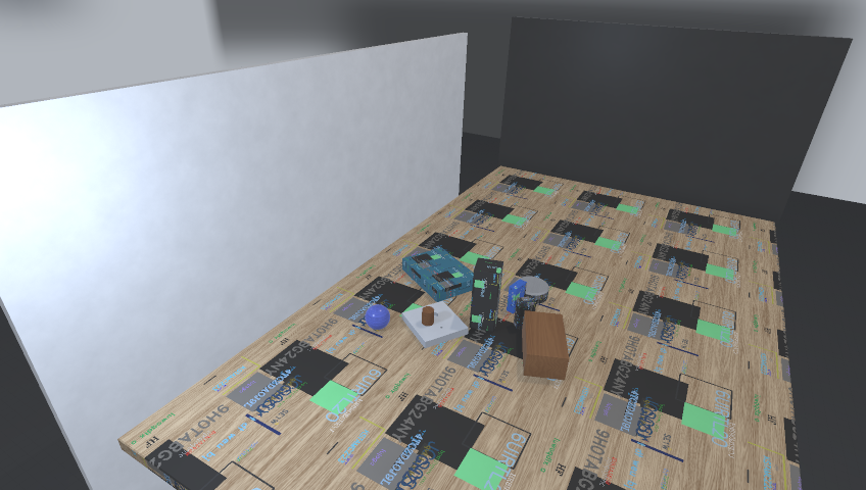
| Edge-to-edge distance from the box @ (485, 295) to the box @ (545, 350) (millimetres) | 60 |
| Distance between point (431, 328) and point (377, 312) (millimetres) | 125 |
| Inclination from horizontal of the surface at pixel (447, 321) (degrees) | 0 |
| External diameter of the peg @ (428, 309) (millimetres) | 27 |
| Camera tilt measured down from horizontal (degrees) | 29 |
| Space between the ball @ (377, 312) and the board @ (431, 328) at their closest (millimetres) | 35 |
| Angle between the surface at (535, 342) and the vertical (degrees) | 90 |
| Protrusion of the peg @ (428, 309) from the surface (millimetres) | 35 |
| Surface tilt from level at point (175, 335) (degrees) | 90 |
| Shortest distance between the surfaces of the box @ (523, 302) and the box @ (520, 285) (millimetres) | 35 |
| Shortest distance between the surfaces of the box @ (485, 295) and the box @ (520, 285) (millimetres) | 38 |
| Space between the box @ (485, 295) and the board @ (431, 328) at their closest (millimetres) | 15 |
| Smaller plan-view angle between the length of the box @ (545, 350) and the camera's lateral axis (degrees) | 82 |
